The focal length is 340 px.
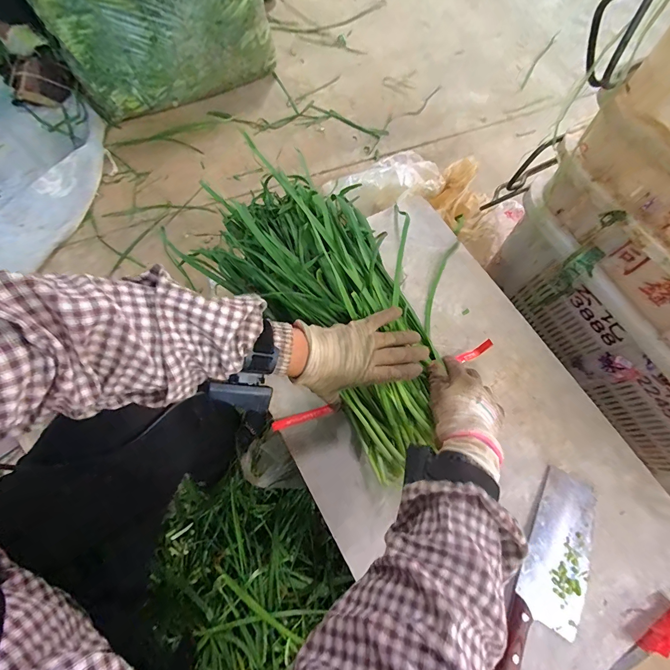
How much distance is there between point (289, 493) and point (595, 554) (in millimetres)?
448

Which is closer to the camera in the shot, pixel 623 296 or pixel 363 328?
pixel 363 328

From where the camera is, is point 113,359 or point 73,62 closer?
point 113,359

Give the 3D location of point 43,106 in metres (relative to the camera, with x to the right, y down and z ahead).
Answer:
(-0.962, -0.752, 1.134)

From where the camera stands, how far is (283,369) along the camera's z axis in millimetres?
377

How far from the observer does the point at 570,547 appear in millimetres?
438

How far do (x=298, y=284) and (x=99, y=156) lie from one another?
3.121 ft

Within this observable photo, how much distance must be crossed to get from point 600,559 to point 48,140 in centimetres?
169.9

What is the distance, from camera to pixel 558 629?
1.335ft

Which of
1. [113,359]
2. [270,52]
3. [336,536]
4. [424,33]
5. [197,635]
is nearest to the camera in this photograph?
[113,359]

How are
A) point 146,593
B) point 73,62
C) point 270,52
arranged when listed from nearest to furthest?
point 146,593
point 73,62
point 270,52

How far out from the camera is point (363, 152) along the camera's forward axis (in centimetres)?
109.2

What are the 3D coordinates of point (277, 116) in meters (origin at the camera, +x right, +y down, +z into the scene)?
(-0.193, -0.729, 1.146)

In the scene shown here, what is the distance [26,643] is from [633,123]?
29.03 inches

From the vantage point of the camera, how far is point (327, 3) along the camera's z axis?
1.357 m

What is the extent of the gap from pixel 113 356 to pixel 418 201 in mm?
545

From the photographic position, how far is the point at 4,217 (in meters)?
0.994

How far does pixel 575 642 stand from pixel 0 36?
1.949 meters

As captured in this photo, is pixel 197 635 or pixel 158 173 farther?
pixel 158 173

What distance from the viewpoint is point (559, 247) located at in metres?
0.594

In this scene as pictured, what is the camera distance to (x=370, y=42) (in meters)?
1.278

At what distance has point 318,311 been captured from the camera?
48.3cm

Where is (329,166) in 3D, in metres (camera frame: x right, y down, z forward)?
(-0.016, -0.526, 1.074)
